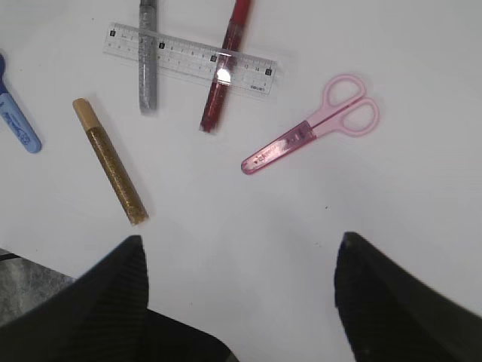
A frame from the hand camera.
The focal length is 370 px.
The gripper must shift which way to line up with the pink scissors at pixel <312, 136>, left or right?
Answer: right
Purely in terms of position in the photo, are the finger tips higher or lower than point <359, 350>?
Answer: higher
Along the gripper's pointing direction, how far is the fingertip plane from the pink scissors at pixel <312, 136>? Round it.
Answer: 0.19 metres
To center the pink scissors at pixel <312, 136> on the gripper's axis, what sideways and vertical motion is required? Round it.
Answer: 0.07 metres right / 0.03 metres down
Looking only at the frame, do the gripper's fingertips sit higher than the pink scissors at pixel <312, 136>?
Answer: no
